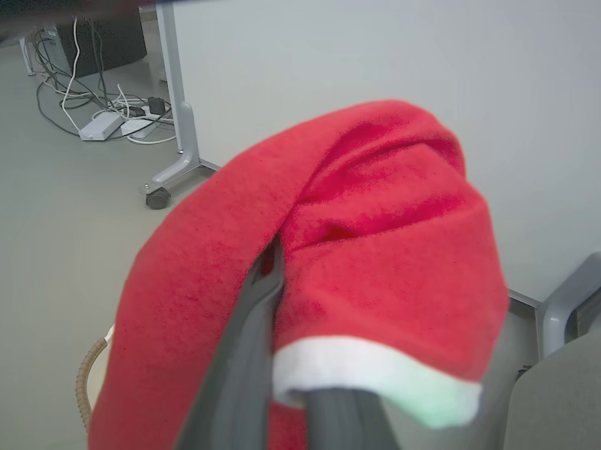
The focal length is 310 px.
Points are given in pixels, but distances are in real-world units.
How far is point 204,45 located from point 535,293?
2.916ft

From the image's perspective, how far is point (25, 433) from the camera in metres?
0.430

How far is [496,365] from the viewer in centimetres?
60.0

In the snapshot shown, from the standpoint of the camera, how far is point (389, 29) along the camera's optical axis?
1.600 ft

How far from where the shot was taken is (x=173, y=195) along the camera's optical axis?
88.1 cm

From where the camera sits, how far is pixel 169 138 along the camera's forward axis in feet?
3.732

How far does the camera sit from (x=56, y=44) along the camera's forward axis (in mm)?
1416

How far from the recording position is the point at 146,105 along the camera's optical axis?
4.164 feet

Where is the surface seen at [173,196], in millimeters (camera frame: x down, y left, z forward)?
(-83, 372, 875)

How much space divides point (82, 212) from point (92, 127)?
0.483 m

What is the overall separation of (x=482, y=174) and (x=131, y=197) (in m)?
0.871

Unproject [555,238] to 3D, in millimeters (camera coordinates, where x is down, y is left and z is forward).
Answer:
(24, -452, 541)

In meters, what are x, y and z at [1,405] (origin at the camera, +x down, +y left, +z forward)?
(0.295, 0.484, 0.449)

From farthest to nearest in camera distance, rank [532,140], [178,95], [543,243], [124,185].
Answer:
[124,185], [178,95], [543,243], [532,140]

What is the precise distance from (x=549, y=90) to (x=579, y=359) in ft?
1.186

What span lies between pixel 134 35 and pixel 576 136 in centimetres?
217.1

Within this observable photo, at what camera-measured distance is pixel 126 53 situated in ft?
5.725

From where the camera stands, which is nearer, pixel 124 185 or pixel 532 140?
pixel 532 140

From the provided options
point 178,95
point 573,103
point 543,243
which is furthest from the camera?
point 178,95

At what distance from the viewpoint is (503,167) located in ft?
1.705

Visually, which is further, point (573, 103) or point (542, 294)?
point (542, 294)

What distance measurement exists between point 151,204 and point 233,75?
16.09 inches

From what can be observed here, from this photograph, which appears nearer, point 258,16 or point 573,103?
point 573,103
